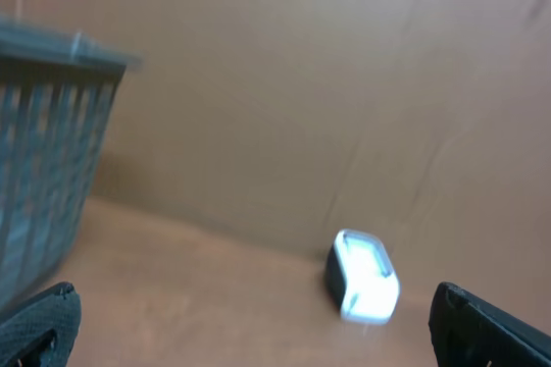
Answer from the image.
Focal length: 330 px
[request] What is the depth gap between the gripper fingertips and the basket @ (x=20, y=82), along the approach direction only?
[reply] 147 millimeters forward.
[request] To get my fingers lined up with the basket @ (x=20, y=82), which way and how far do I move sideways?
[reply] 146 millimeters to the left, roughly.
[request] Along the tool's up/down axis, how far is the basket @ (x=20, y=82) from the gripper's pointing line?
[reply] Roughly 39 millimeters up.
